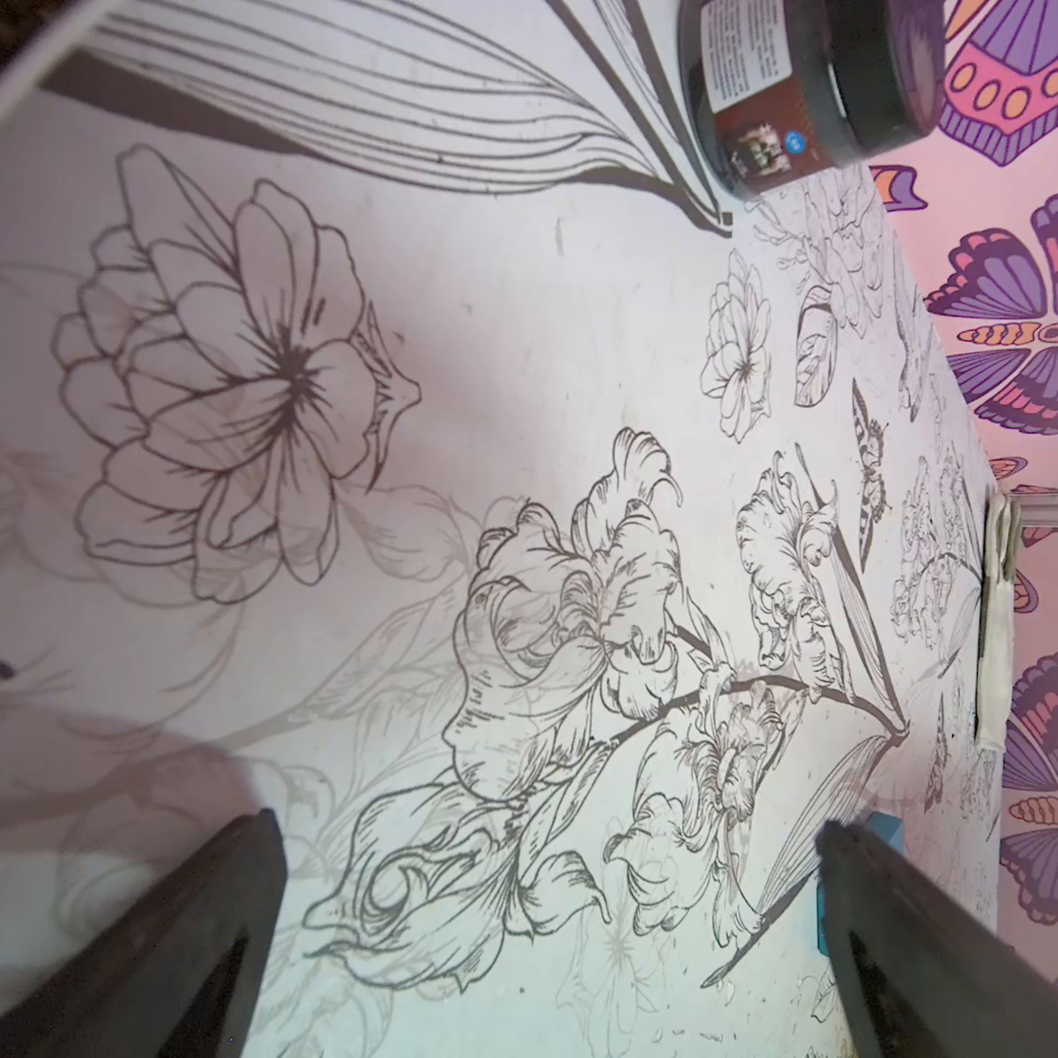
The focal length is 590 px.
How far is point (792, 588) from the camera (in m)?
0.253
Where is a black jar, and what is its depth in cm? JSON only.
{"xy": [823, 75], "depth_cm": 16.5}
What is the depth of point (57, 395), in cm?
7.6
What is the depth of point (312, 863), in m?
0.101
